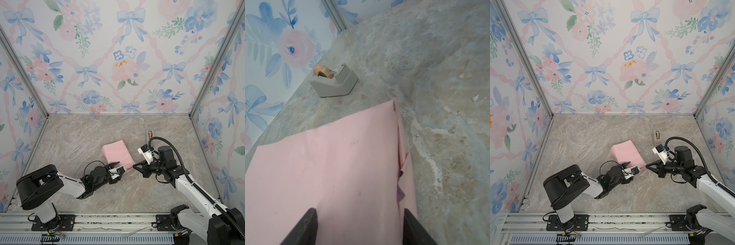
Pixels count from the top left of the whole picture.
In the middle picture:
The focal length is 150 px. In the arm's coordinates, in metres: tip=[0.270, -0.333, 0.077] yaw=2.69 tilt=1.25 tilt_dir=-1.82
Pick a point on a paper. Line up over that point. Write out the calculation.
Paper: at (313, 175)
Going straight down, the gripper lands at: (359, 216)
Error right in the picture ≈ -0.039 m
Error up in the picture ≈ 0.033 m
Picture right, in the arm's axes = (cos(yaw), sin(yaw)) = (cos(2.69), sin(2.69)) = (-0.900, 0.436)
Picture up, in the arm's axes = (-sin(yaw), cos(yaw)) = (-0.436, -0.900)
Move = error right · picture right + error up · picture up = -0.039 · (-0.900, 0.436) + 0.033 · (-0.436, -0.900) = (0.021, -0.047) m
Target = tip + move = (0.270, -0.333) + (0.021, -0.047) = (0.291, -0.380) m
Distance to move = √(0.021² + (-0.047)²) = 0.051 m
Lined up before the move (within 0.02 m)? 0.051 ≥ 0.02, so no
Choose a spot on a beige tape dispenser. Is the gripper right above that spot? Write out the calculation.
Beige tape dispenser: at (333, 81)
Going straight down, the gripper lands at: (359, 216)
Error right in the picture ≈ -0.080 m
Error up in the picture ≈ 0.269 m
Picture right, in the arm's axes = (cos(yaw), sin(yaw)) = (cos(2.69), sin(2.69)) = (-0.900, 0.436)
Picture up, in the arm's axes = (-sin(yaw), cos(yaw)) = (-0.436, -0.900)
Move = error right · picture right + error up · picture up = -0.080 · (-0.900, 0.436) + 0.269 · (-0.436, -0.900) = (-0.045, -0.277) m
Target = tip + move = (0.270, -0.333) + (-0.045, -0.277) = (0.225, -0.610) m
Distance to move = √((-0.045)² + (-0.277)²) = 0.281 m
Lined up (within 0.02 m)? 0.281 ≥ 0.02, so no
